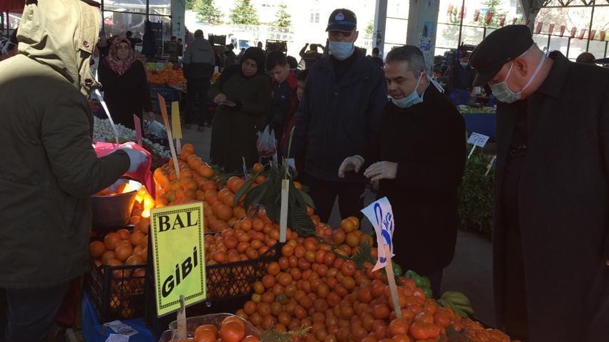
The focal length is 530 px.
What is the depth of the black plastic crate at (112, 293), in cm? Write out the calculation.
Edge pixels: (85, 289), (145, 289)
Physical span ~ 22.7 cm
Apparent span = 145 - 85 = 60 px
Depth = focal length * physical span / apparent span = 530 * 22.7 / 60 = 200.5 cm
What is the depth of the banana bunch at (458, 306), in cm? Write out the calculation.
Edge pixels: (441, 294), (474, 313)
Physical span ~ 15.5 cm
Apparent span = sqrt((474 - 441)**2 + (313 - 294)**2) = 38 px
Depth = focal length * physical span / apparent span = 530 * 15.5 / 38 = 216.2 cm
